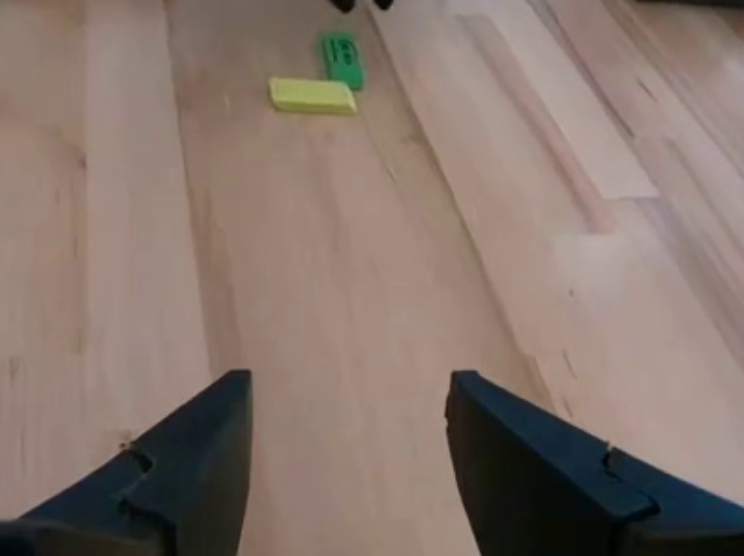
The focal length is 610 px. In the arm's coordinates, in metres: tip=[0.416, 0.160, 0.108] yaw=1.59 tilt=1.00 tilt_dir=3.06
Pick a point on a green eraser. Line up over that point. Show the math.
Green eraser: pixel (342, 55)
Where the gripper would land: (279, 554)
Error right in the picture ≈ 0.031 m
Error up in the picture ≈ 0.281 m
Picture right, in the arm's axes = (cos(yaw), sin(yaw)) = (cos(1.59), sin(1.59)) = (-0.019, 1.000)
Picture up, in the arm's axes = (-sin(yaw), cos(yaw)) = (-1.000, -0.019)
Move = error right × picture right + error up × picture up = 0.031 × (-0.019, 1.000) + 0.281 × (-1.000, -0.019) = (-0.282, 0.026) m
Target = tip + move = (0.416, 0.160) + (-0.282, 0.026) = (0.134, 0.186) m
Distance to move = √((-0.282)² + 0.026²) = 0.283 m
Lined up already (within 0.02 m)? 0.283 ≥ 0.02, so no
